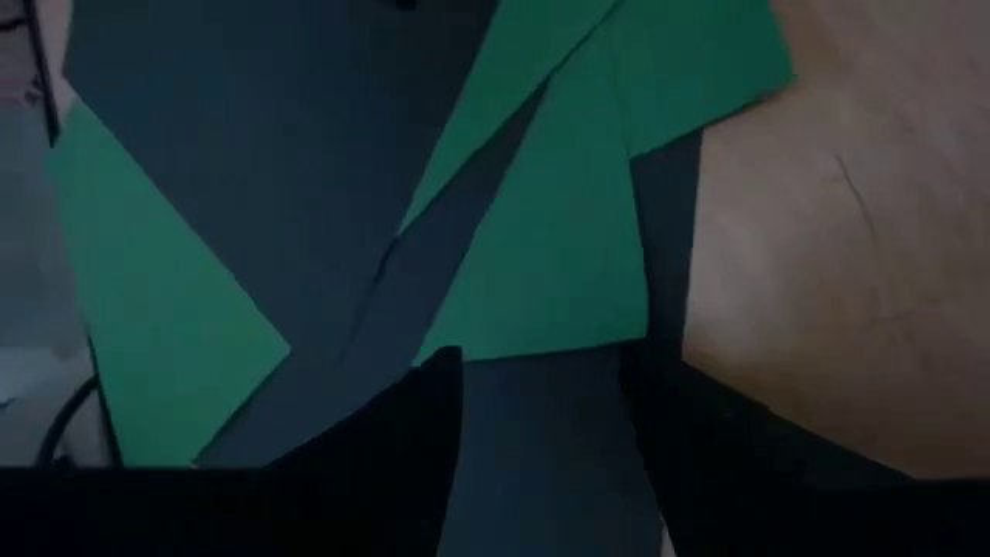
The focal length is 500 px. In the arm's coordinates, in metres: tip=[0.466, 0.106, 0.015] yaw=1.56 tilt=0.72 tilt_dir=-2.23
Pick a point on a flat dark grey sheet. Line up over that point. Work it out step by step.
Flat dark grey sheet: at (540, 463)
Where the gripper would land: (571, 360)
Error right in the image: about -0.010 m
Error up in the image: about -0.026 m
Image right, in the arm's axes = (cos(yaw), sin(yaw)) = (cos(1.56), sin(1.56)) = (0.011, 1.000)
Image up, in the arm's axes = (-sin(yaw), cos(yaw)) = (-1.000, 0.011)
Move = error right * image right + error up * image up = -0.010 * (0.011, 1.000) + (-0.026) * (-1.000, 0.011) = (0.026, -0.010) m
Target = tip + move = (0.466, 0.106) + (0.026, -0.010) = (0.492, 0.096) m
Length of the move = sqrt(0.026^2 + (-0.010)^2) = 0.028 m
Lined up before moving (within 0.02 m)? 0.028 >= 0.02, so no
